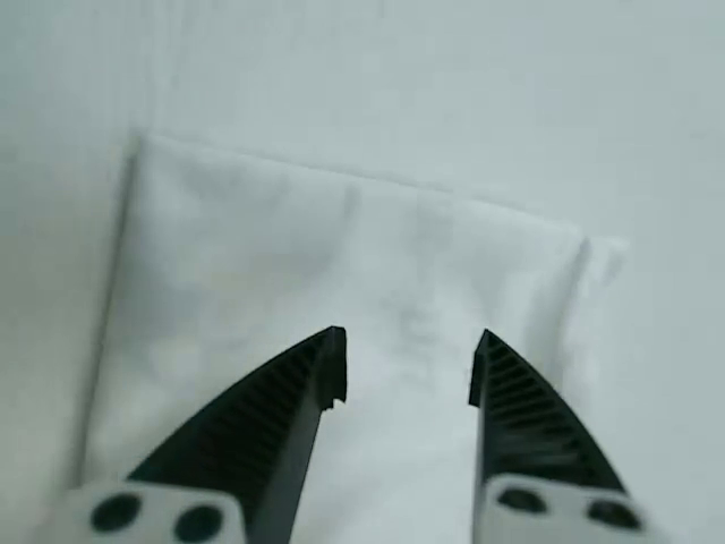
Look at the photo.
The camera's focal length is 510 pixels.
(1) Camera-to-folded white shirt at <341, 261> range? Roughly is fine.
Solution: The folded white shirt at <341, 261> is at a depth of 19 centimeters.
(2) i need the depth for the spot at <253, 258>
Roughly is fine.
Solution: The photo places the spot at <253, 258> at a depth of 18 centimeters.
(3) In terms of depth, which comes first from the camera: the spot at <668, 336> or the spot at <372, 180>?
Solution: Of the two, the spot at <668, 336> and the spot at <372, 180>, the one nearest the camera is the spot at <372, 180>.
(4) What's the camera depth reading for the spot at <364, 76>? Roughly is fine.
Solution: The estimated depth of the spot at <364, 76> from the camera is 21 centimeters.
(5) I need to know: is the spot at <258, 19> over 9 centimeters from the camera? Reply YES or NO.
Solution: YES
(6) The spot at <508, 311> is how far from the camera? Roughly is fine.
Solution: The spot at <508, 311> is at a depth of 21 centimeters.
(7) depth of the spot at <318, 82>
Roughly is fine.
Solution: The distance from the camera to the spot at <318, 82> is 20 centimeters.
